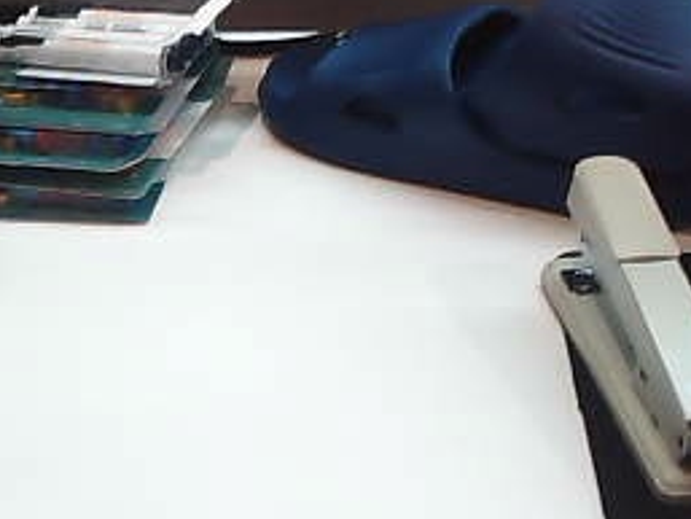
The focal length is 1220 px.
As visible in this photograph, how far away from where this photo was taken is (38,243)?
618mm

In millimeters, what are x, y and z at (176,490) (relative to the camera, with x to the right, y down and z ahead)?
(-63, 86, 453)

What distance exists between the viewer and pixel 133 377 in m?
0.52

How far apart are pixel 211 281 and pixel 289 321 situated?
0.05 meters

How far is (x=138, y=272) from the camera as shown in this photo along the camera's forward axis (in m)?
0.59

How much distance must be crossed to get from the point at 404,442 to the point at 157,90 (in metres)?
0.27

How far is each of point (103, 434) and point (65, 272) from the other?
0.13 metres

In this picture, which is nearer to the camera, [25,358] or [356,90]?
[25,358]

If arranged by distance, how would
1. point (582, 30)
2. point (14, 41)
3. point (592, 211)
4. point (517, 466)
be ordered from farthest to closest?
point (14, 41)
point (582, 30)
point (592, 211)
point (517, 466)

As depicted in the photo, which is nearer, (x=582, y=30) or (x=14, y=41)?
(x=582, y=30)

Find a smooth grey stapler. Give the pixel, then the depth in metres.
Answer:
(652,332), 0.464 metres

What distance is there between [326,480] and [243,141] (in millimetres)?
310

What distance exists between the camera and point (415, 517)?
444 mm

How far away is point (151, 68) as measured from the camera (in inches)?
25.59

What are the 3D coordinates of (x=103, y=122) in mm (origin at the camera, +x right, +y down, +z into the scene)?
(-129, -73, 642)

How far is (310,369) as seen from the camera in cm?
52.2

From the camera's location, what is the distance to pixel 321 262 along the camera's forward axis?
60.1 centimetres

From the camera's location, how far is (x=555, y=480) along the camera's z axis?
18.22 inches
